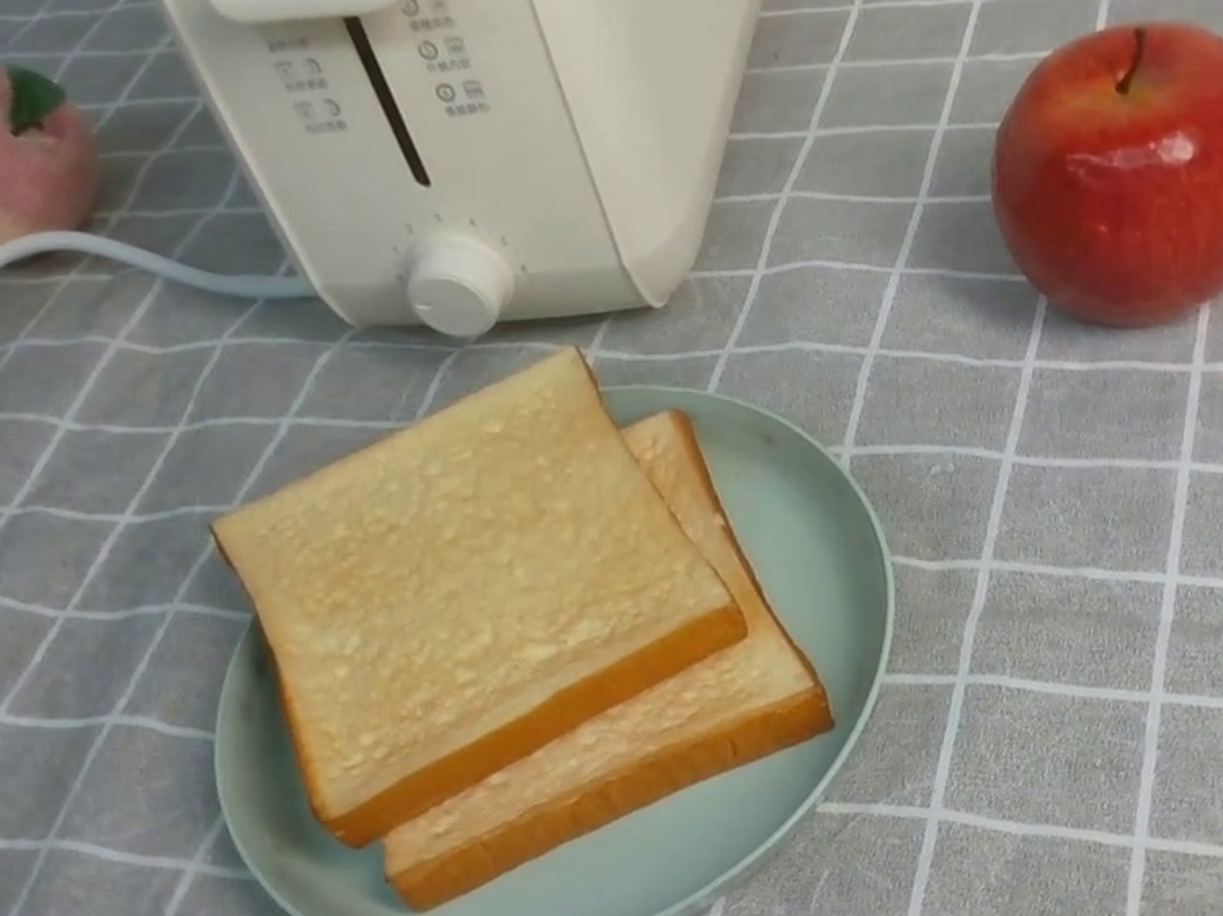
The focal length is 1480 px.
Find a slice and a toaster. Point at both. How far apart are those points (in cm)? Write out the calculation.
Slice: at (485, 586), depth ≈ 38.7 cm
Toaster: at (471, 126), depth ≈ 42.2 cm
Gap across the image ≈ 13.2 cm
Depth gap = 42.2 - 38.7 = 3.5 cm
Total distance = √(gap across the image² + depth gap²) = √(13.2² + 3.5²) = 13.7 cm
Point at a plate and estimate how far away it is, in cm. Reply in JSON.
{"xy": [624, 880], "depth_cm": 36.4}
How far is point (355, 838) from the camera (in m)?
0.362
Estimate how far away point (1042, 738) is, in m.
0.365
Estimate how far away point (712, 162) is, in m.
0.490
